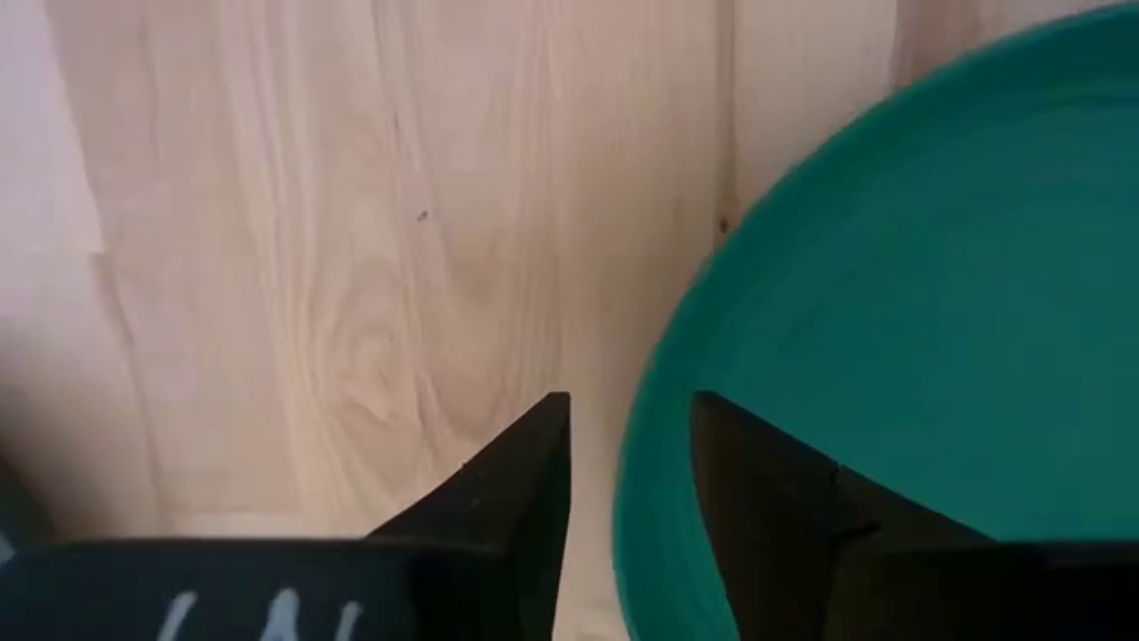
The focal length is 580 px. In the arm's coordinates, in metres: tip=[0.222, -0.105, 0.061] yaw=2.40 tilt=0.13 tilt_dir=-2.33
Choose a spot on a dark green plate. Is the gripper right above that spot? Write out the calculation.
Dark green plate: at (908, 314)
Going straight down, the gripper lands at: (605, 330)
Offset right in the picture ≈ 0.096 m
Offset up in the picture ≈ 0.006 m
Picture right, in the arm's axes = (cos(yaw), sin(yaw)) = (cos(2.40), sin(2.40)) = (-0.737, 0.675)
Picture up, in the arm's axes = (-sin(yaw), cos(yaw)) = (-0.675, -0.737)
Move = offset right × picture right + offset up × picture up = 0.096 × (-0.737, 0.675) + 0.006 × (-0.675, -0.737) = (-0.075, 0.060) m
Target = tip + move = (0.222, -0.105) + (-0.075, 0.060) = (0.147, -0.045) m
Length of the move = √((-0.075)² + 0.060²) = 0.096 m
Lined up (within 0.02 m)? 0.096 ≥ 0.02, so no
